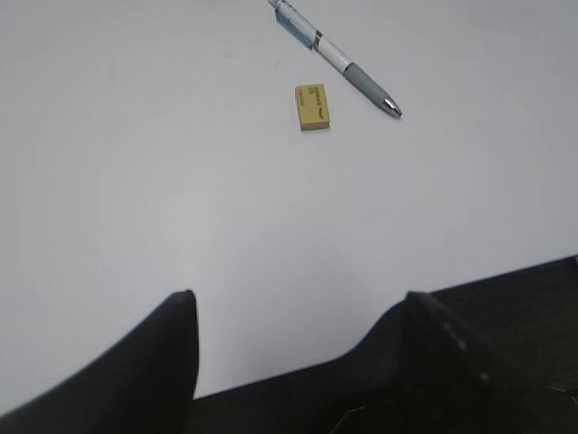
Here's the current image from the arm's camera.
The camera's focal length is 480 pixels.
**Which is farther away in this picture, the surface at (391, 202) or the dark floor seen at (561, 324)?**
dark floor seen at (561, 324)

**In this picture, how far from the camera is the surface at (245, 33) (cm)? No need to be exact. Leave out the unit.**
38

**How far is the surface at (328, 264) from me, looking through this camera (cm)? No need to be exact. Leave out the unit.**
32

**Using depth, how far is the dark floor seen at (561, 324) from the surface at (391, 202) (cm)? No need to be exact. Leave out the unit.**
98

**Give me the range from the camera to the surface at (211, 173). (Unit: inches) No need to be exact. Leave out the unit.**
13

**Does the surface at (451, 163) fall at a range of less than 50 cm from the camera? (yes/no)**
yes

